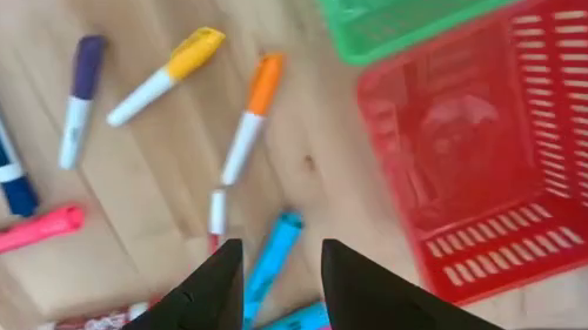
For this frame, decide whether the end effector is aligned with the blue marker seen at (271, 258) to within 4 centimetres. Return a boolean.

False

What's the along-axis gap between the gripper tips and the blue marker seen at (271, 258)?

Around 13.3 centimetres

